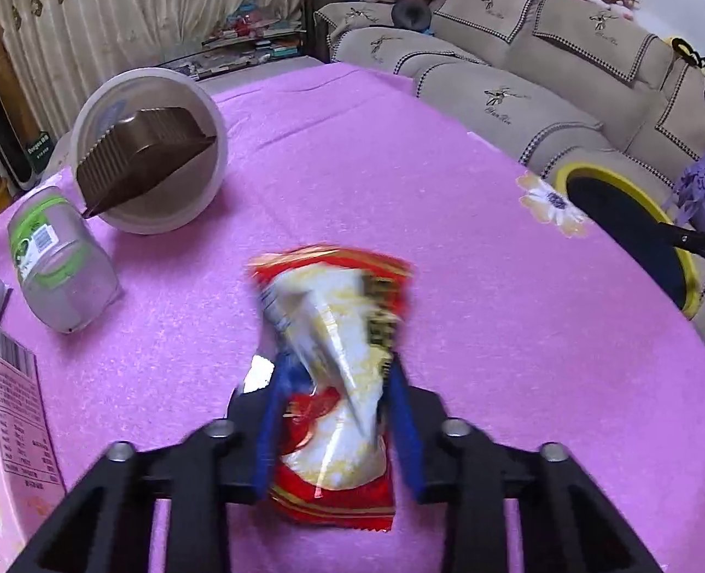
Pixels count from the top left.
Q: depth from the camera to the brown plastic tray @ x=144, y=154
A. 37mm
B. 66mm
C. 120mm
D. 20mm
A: C.
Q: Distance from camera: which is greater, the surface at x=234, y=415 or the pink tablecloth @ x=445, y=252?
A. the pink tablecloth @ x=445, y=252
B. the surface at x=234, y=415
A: A.
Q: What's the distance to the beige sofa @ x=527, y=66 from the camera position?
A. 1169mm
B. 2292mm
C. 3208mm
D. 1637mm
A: A.
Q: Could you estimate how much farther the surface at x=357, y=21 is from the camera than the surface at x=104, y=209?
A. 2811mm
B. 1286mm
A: B.
